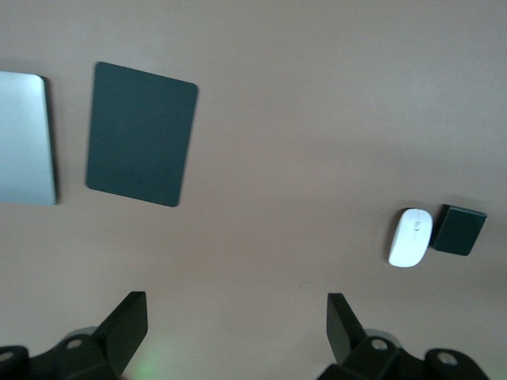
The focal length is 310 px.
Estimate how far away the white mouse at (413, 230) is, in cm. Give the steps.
True span ≈ 10.8 cm
Edges: (404, 266), (419, 209)
Apparent span = √((419 - 404)² + (266 - 209)²) = 59 px
Depth = focal length × true span / apparent span = 310 × 10.8 / 59 = 56.7 cm
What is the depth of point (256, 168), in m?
0.517
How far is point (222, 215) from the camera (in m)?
0.541
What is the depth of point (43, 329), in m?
0.609
